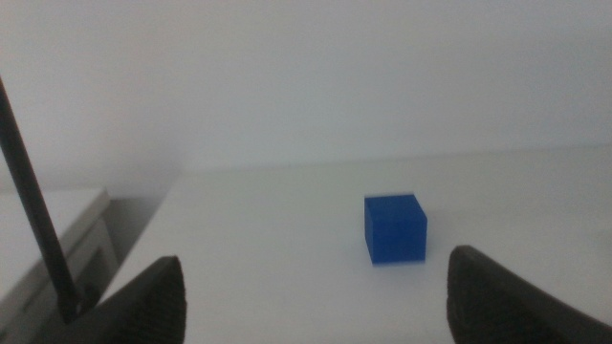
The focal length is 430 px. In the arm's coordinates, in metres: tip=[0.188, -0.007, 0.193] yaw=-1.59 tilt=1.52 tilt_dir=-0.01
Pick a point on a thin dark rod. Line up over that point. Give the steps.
Thin dark rod: pixel (13, 148)
Spot straight below the gripper: below the picture
Error right in the picture ≈ -0.281 m
Error up in the picture ≈ 0.286 m
Picture right, in the arm's axes = (cos(yaw), sin(yaw)) = (cos(-1.59), sin(-1.59)) = (-0.019, -1.000)
Picture up, in the arm's axes = (-sin(yaw), cos(yaw)) = (1.000, -0.019)
Move = error right × picture right + error up × picture up = -0.281 × (-0.019, -1.000) + 0.286 × (1.000, -0.019) = (0.291, 0.276) m
Goal = tip + move = (0.188, -0.007) + (0.291, 0.276) = (0.479, 0.269) m
Distance to move = √(0.291² + 0.276²) = 0.401 m
Lined up already (within 0.02 m)? 0.401 ≥ 0.02, so no
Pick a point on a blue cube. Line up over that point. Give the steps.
Blue cube: pixel (396, 220)
Spot straight below the gripper: below the picture
Error right in the picture ≈ 0.073 m
Error up in the picture ≈ 0.256 m
Picture right, in the arm's axes = (cos(yaw), sin(yaw)) = (cos(-1.59), sin(-1.59)) = (-0.019, -1.000)
Picture up, in the arm's axes = (-sin(yaw), cos(yaw)) = (1.000, -0.019)
Move = error right × picture right + error up × picture up = 0.073 × (-0.019, -1.000) + 0.256 × (1.000, -0.019) = (0.255, -0.078) m
Goal = tip + move = (0.188, -0.007) + (0.255, -0.078) = (0.443, -0.085) m
Distance to move = √(0.255² + (-0.078)²) = 0.267 m
Lined up already (within 0.02 m)? 0.267 ≥ 0.02, so no
